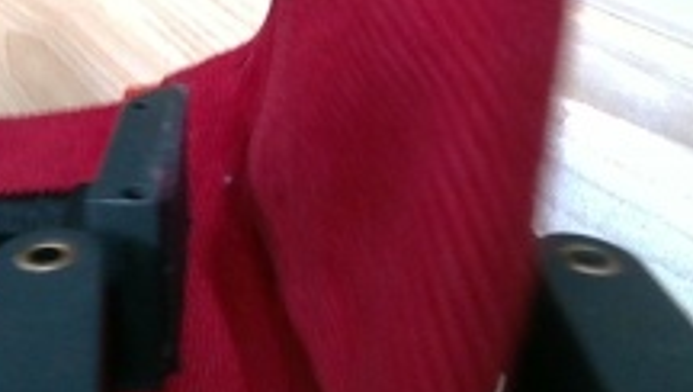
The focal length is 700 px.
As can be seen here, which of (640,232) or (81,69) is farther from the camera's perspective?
(81,69)

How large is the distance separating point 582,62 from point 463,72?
0.173 meters

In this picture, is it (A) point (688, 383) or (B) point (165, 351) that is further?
(B) point (165, 351)

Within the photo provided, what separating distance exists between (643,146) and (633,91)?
0.018 metres

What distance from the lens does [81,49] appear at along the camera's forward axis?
0.991 ft

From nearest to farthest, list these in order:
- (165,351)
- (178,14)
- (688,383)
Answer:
(688,383), (165,351), (178,14)

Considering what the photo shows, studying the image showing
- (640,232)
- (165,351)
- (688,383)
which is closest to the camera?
(688,383)

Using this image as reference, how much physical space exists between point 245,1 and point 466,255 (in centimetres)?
23.7

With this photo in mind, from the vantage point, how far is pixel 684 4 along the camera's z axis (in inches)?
8.08

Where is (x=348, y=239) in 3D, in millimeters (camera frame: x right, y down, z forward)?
(0, 5, 81)

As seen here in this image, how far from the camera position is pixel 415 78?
71 mm

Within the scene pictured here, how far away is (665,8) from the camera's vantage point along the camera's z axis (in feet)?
0.696

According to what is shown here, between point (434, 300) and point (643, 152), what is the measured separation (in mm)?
160

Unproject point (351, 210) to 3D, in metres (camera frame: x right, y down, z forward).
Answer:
(0.000, 0.001, 0.080)

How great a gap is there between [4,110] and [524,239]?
291mm

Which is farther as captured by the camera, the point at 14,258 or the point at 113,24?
the point at 113,24

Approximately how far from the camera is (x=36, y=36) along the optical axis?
317 mm

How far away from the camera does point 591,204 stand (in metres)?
0.208

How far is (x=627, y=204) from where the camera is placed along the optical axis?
0.205 m

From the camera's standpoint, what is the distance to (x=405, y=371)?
0.070 meters

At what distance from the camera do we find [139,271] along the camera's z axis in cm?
7.9

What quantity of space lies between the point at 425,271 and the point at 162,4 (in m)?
0.262

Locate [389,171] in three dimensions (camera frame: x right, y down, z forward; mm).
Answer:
(4, -3, 75)
